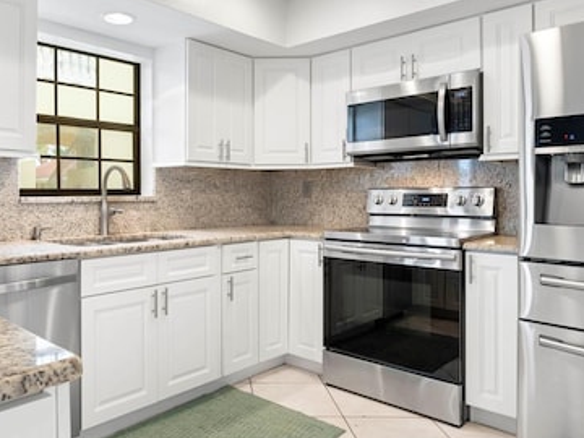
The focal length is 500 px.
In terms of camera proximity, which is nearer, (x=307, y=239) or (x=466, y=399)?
(x=466, y=399)

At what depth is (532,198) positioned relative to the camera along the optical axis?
2.27m

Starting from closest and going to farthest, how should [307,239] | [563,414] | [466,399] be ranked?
[563,414] < [466,399] < [307,239]

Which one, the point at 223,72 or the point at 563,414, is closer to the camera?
the point at 563,414

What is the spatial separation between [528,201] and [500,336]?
74 centimetres

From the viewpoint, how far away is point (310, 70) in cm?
362

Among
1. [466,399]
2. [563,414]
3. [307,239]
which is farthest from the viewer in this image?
[307,239]

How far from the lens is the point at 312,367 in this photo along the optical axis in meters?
3.34

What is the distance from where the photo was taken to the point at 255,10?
314cm

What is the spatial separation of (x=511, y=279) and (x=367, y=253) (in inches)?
27.7

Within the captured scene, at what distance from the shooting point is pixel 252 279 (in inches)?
123

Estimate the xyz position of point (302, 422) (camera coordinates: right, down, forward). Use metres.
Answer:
(0.04, 1.04, 2.63)

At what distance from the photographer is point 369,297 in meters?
2.98

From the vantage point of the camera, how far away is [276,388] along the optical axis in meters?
3.06

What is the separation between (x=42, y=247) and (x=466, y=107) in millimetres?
2377

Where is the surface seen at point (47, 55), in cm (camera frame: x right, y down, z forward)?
(-146, -98, 274)

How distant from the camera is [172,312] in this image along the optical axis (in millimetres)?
2604

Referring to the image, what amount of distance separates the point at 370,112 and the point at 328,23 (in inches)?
24.8

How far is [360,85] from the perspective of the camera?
3.39 metres

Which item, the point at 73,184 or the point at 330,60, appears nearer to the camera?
the point at 73,184

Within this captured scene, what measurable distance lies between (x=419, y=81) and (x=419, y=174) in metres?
0.65

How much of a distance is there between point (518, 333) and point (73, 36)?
2.77 m

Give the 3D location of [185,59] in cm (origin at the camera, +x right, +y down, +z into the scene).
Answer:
(-69, -103, 310)
